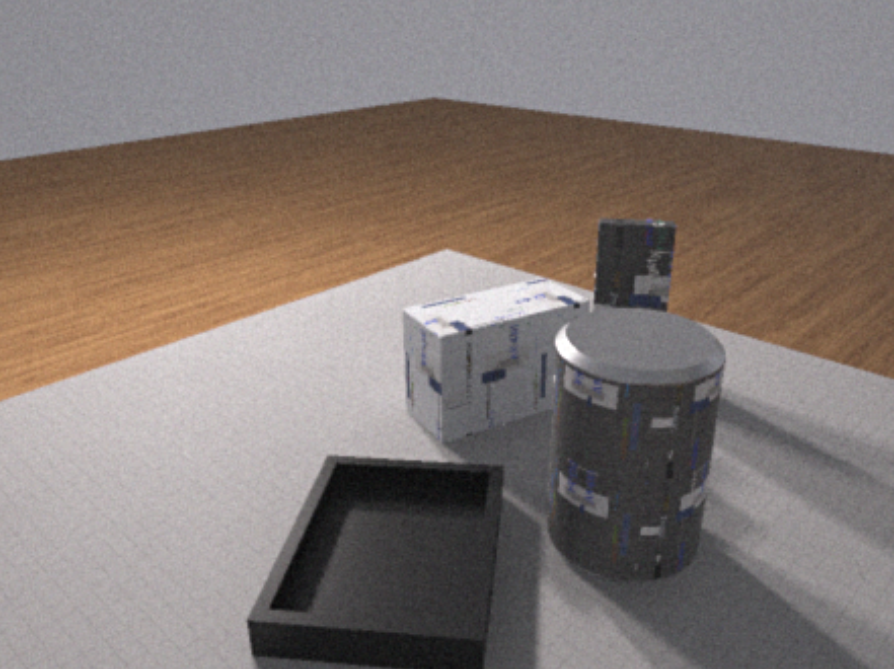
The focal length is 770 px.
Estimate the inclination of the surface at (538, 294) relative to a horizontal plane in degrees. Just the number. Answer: 0
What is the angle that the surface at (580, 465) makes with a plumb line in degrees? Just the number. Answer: 0
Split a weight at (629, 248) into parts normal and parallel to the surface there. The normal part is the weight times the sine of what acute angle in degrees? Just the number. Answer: 0
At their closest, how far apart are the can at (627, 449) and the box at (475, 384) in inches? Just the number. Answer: 3.2
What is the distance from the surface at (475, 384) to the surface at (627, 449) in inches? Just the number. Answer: 5.9
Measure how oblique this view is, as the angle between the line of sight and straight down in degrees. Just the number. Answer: 65
